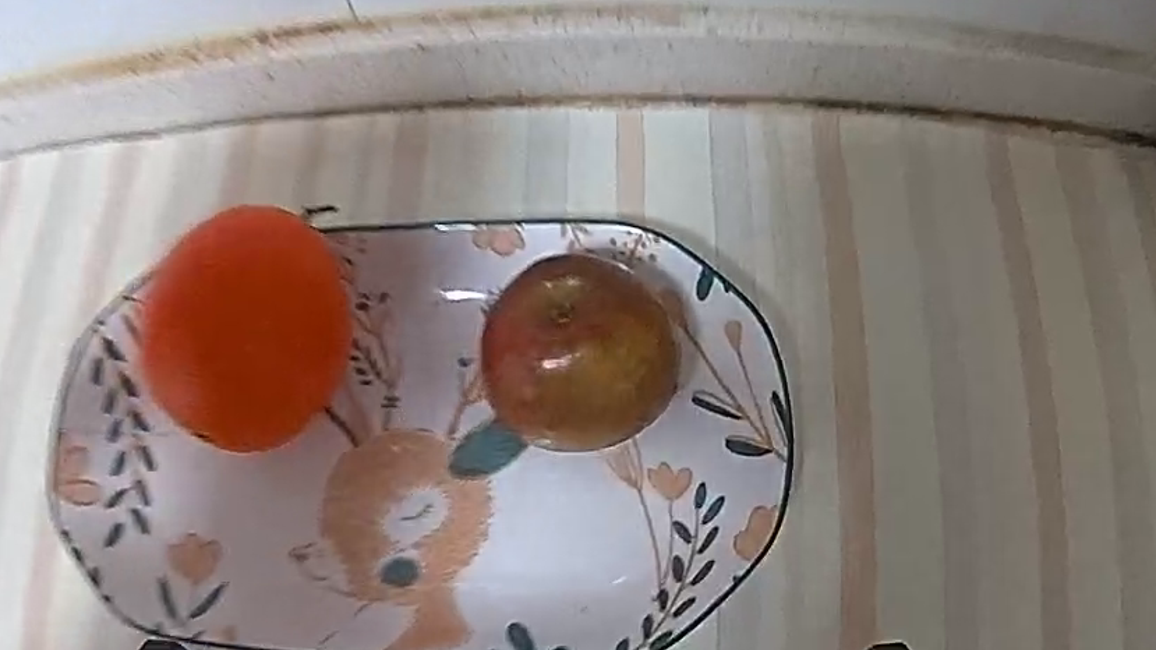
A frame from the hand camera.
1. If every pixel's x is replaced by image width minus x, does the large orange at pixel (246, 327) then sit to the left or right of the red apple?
right
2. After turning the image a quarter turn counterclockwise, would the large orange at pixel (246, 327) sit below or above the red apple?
below
